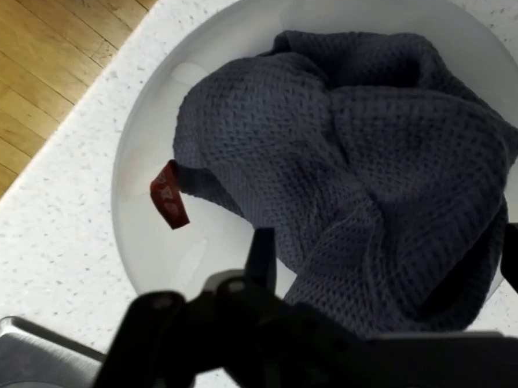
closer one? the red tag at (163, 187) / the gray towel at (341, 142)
the gray towel

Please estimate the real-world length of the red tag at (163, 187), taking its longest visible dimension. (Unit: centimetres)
2.9 cm

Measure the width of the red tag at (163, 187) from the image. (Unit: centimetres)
1.3 cm

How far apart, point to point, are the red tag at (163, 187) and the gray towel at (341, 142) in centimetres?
9.2 cm

